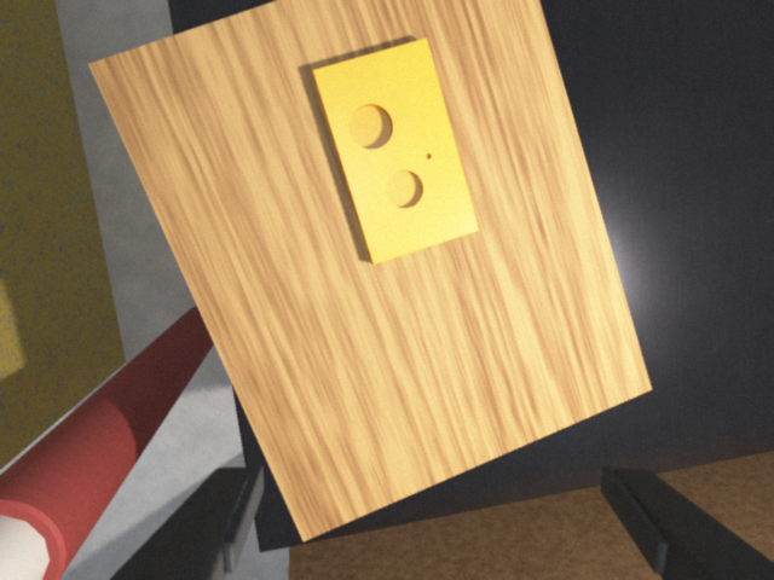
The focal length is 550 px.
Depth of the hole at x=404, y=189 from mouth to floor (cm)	0.8 cm
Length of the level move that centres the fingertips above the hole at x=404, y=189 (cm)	8.6 cm
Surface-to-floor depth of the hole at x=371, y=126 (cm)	1.1 cm
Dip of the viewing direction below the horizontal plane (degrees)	78°
